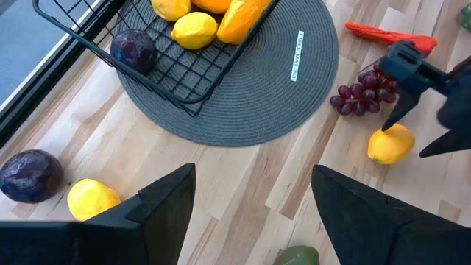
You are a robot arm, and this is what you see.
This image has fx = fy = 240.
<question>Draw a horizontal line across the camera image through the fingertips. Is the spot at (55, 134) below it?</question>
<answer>No.</answer>
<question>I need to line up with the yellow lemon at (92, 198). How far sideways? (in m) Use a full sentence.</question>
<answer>The horizontal offset in the image from the tool tip to the yellow lemon at (92, 198) is 0.186 metres to the left.</answer>
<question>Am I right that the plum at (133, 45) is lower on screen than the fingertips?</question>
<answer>No.</answer>
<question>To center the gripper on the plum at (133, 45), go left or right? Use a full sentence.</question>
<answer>Compared with the jaws, the plum at (133, 45) is off to the left.</answer>
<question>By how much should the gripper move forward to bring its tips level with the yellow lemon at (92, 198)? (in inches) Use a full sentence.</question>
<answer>Looking down the gripper's axis, the fingertips are behind the yellow lemon at (92, 198) by 5.7 inches.</answer>
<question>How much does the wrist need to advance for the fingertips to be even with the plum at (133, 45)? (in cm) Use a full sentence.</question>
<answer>Moving straight along its axis, the tool tip reaches the level of the plum at (133, 45) after 24.8 centimetres.</answer>
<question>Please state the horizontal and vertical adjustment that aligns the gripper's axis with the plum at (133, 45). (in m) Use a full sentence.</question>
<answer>The alignment correction needed for the plum at (133, 45) in the end effector's frame is 0.152 metres to the left and 0.060 metres up.</answer>
